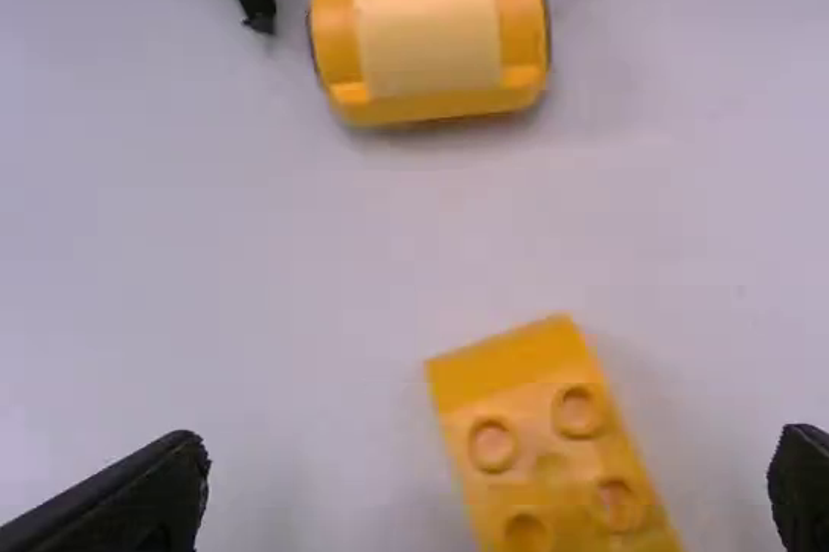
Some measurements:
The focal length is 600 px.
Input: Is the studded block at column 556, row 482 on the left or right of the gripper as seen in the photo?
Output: right
